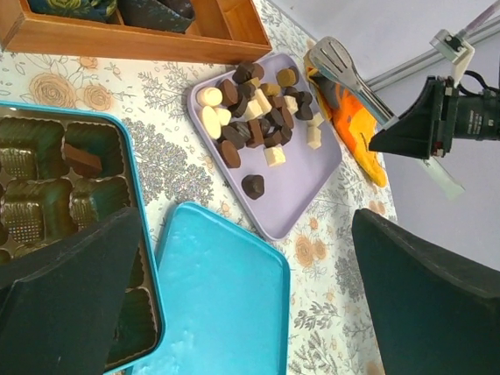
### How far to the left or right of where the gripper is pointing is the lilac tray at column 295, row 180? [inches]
2.6 inches to the right

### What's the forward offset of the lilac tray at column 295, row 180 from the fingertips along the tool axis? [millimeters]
267 millimeters

